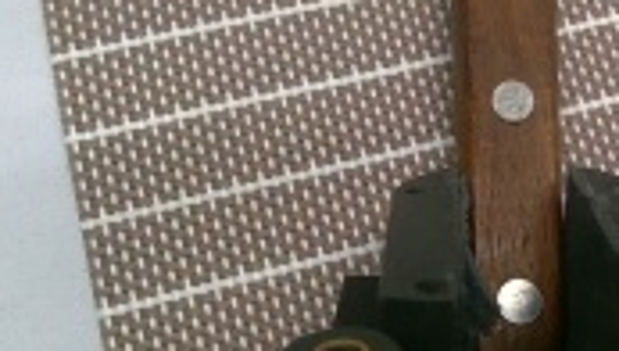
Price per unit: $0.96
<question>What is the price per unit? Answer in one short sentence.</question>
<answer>The price per unit is $0.96.</answer>
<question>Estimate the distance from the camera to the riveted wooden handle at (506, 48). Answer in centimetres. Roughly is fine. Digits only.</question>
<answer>10</answer>
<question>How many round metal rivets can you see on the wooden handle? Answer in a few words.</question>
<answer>Two rivets</answer>
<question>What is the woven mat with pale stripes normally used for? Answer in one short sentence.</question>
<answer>It is normally used under dishes and cutlery to protect the table.</answer>
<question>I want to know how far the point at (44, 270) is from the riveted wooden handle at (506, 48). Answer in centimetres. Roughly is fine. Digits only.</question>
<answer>7</answer>
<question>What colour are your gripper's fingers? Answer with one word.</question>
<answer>Black</answer>
